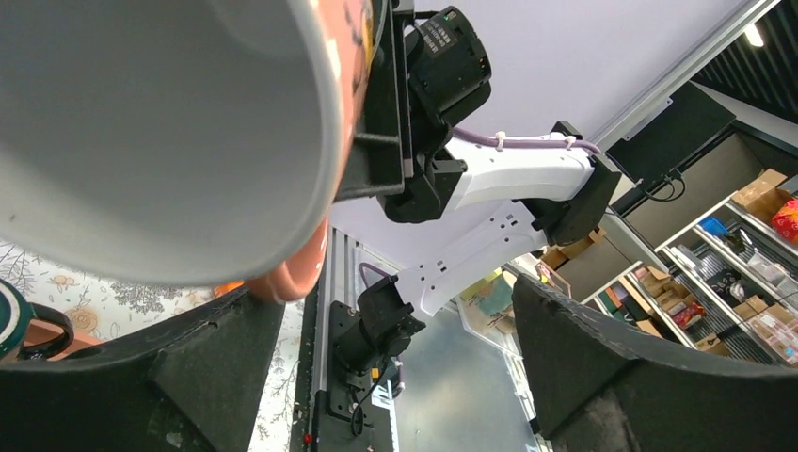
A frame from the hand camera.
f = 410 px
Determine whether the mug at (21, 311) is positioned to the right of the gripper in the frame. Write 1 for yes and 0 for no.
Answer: 0
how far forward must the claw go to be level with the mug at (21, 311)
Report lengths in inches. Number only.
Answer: 2.0
